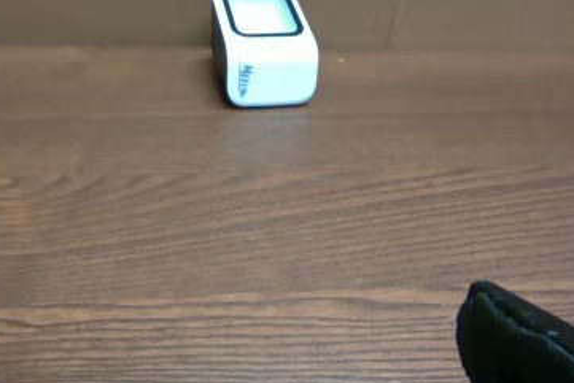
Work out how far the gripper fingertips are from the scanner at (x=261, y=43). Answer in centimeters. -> 40.8cm
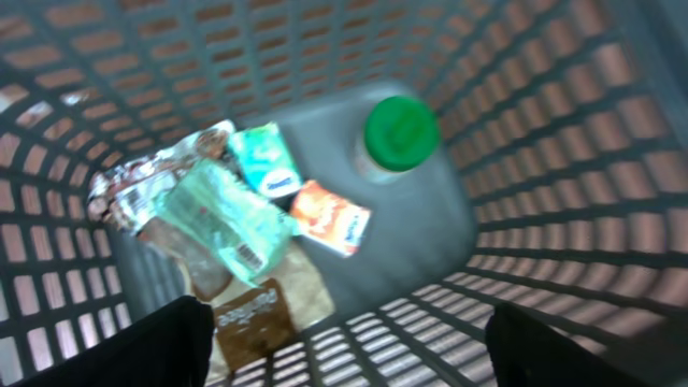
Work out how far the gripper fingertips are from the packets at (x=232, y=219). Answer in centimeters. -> 23.3cm
